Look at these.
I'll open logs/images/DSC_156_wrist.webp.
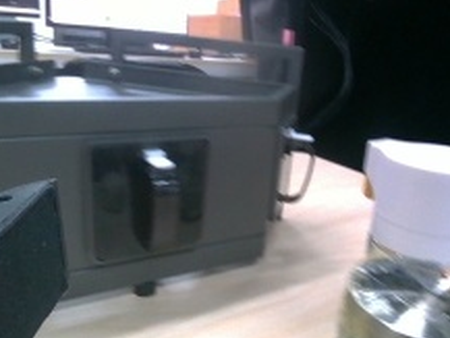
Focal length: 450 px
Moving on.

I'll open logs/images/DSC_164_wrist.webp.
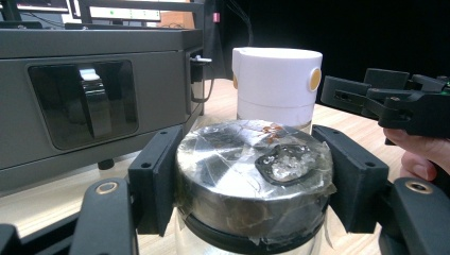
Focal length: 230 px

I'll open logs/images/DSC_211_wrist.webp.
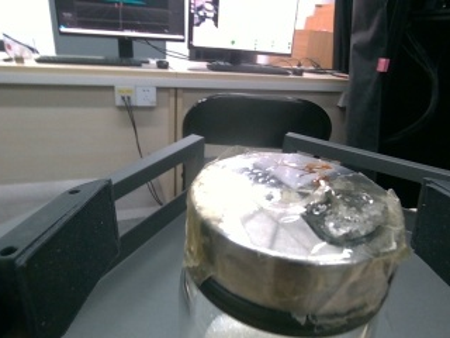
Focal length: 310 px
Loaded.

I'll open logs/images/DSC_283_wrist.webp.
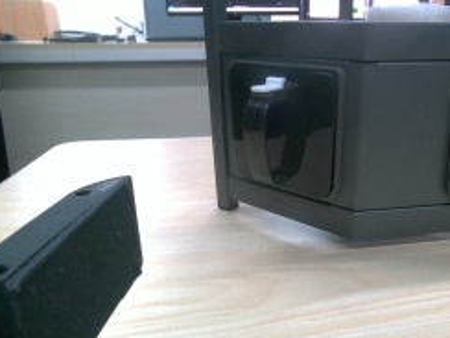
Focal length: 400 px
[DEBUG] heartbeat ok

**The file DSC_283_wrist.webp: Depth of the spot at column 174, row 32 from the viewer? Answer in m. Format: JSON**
{"value_m": 1.91}

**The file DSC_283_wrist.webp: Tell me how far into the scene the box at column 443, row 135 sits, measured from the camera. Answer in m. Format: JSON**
{"value_m": 0.18}

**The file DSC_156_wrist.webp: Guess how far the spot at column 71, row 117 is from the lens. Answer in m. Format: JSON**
{"value_m": 0.21}

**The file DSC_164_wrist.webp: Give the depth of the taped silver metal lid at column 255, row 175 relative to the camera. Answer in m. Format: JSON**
{"value_m": 0.07}

